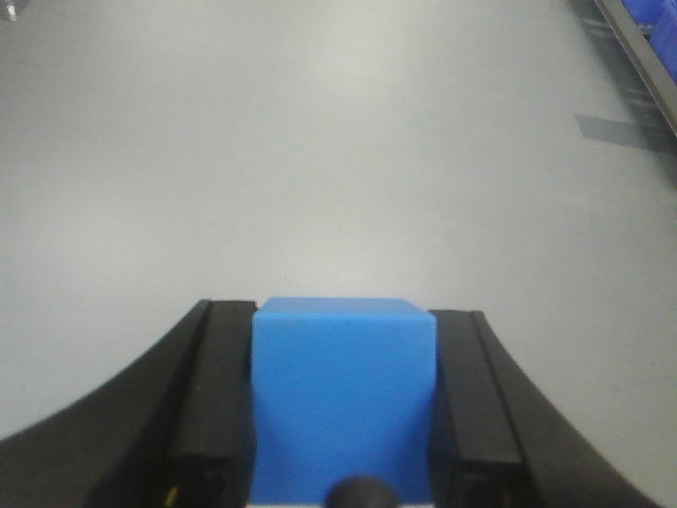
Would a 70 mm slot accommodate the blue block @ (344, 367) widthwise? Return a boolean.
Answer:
true
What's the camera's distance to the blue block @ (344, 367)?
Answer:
0.094 m
